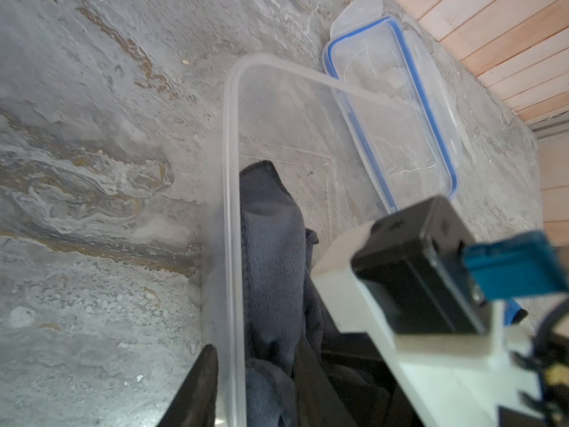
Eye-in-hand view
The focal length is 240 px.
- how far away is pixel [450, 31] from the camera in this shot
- It's roughly 0.426 metres from the lens.
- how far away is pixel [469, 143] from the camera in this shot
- It's roughly 0.424 metres from the lens.
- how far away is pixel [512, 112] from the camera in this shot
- It's roughly 0.554 metres from the lens.
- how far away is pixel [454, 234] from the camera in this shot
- It's roughly 0.079 metres from the lens.
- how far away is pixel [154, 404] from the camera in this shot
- It's roughly 0.137 metres from the lens.
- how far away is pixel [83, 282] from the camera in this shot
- It's roughly 0.123 metres from the lens.
